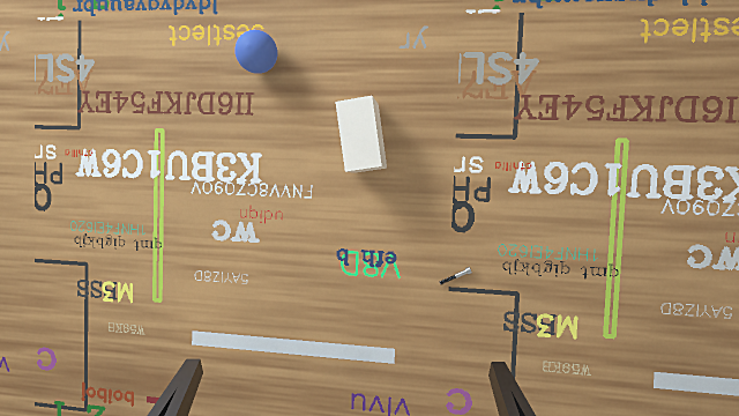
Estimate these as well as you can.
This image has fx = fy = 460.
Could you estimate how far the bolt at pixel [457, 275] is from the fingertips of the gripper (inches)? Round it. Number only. 7
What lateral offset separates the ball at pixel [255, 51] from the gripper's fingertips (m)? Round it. left: 0.06
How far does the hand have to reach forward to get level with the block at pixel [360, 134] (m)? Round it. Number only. 0.17
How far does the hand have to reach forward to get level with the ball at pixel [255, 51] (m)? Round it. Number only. 0.21
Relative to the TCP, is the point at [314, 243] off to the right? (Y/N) N
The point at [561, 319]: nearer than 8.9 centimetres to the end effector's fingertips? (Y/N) N
